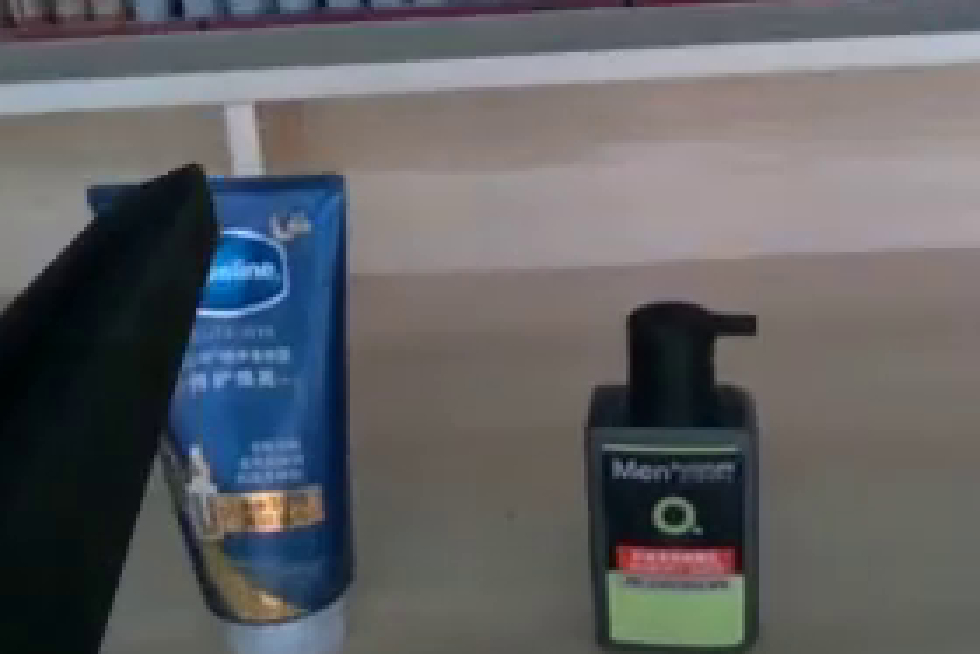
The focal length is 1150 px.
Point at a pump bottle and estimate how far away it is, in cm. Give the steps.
Pixel: (673, 487)
Edges: (589, 477), (754, 477)
Size in the image = 754 − 589 = 165 px
Real size ≈ 5.7 cm
Distance from the camera = focal length × real size ÷ size in the image = 1150 × 5.7 ÷ 165 = 39.7 cm
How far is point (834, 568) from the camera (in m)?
0.475
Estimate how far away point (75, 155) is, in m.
0.705
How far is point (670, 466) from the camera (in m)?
0.394
